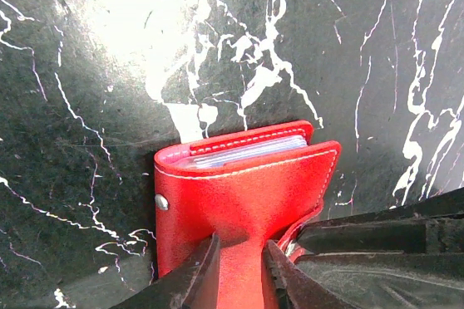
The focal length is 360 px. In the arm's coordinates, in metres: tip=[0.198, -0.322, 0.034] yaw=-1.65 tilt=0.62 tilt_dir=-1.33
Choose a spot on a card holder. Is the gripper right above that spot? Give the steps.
Card holder: at (245, 199)
Going straight down, the gripper lands at: (233, 237)
Offset right in the picture ~ 0.006 m
Offset up in the picture ~ 0.018 m
Picture right, in the arm's axes = (cos(yaw), sin(yaw)) = (cos(-1.65), sin(-1.65)) = (-0.079, -0.997)
Picture up, in the arm's axes = (-sin(yaw), cos(yaw)) = (0.997, -0.079)
Move = offset right * picture right + offset up * picture up = 0.006 * (-0.079, -0.997) + 0.018 * (0.997, -0.079) = (0.017, -0.007) m
Goal = tip + move = (0.198, -0.322) + (0.017, -0.007) = (0.215, -0.329) m
Distance to move = sqrt(0.017**2 + (-0.007)**2) = 0.018 m
Lined up (within 0.02 m)? 0.018 < 0.02, so yes
